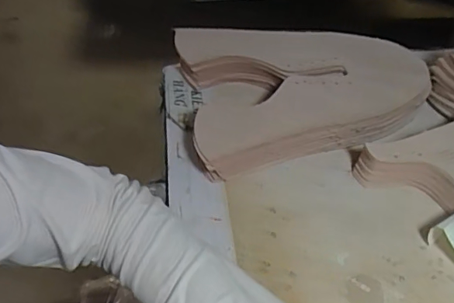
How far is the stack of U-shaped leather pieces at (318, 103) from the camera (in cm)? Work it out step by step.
Edges: (183, 74), (430, 76)
Actual size: about 28.8 cm
Size in the image = sqrt((430 - 183)^2 + (76 - 74)^2) = 247 px
Focal length: about 460 px
Depth = focal length * actual size / size in the image = 460 * 28.8 / 247 = 53.6 cm
